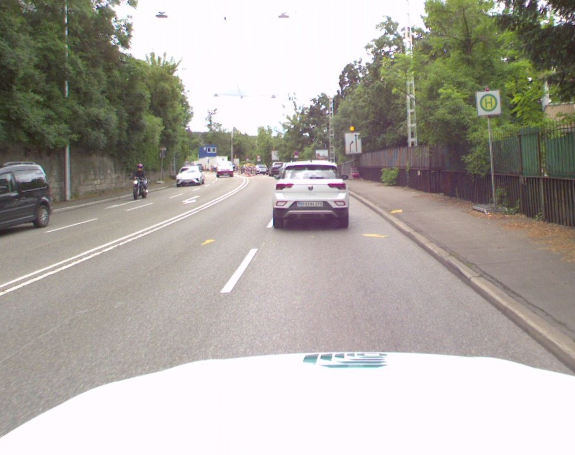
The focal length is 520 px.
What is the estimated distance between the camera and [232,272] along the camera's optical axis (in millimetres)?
7468

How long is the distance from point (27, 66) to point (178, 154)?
35.6 meters

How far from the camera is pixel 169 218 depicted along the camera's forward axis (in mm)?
15472

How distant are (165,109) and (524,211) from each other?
3740 centimetres

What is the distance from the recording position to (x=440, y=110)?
15083mm

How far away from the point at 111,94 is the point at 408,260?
24.7 meters

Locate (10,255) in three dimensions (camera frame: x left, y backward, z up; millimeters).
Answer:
(4977, -10163, -428)

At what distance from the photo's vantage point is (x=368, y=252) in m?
8.72

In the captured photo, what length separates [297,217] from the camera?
11371 mm

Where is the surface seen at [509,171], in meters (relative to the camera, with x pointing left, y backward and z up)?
(-5.45, -12.11, 1.35)

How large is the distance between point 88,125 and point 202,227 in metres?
15.0

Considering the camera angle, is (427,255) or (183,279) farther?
(427,255)

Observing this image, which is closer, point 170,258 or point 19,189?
point 170,258

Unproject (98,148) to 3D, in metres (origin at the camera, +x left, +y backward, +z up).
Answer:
(9.68, -27.78, 4.19)

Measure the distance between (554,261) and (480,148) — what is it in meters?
7.58

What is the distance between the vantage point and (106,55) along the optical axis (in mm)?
26961

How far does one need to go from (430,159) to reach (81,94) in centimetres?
1658

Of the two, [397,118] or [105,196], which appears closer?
[105,196]

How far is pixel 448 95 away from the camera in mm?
14198

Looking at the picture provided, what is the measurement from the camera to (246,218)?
14.5 meters

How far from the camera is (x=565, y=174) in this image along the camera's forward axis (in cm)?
918

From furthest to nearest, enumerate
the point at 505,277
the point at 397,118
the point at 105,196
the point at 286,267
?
the point at 397,118 > the point at 105,196 > the point at 286,267 > the point at 505,277

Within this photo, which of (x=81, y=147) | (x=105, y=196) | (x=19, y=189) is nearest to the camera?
(x=19, y=189)
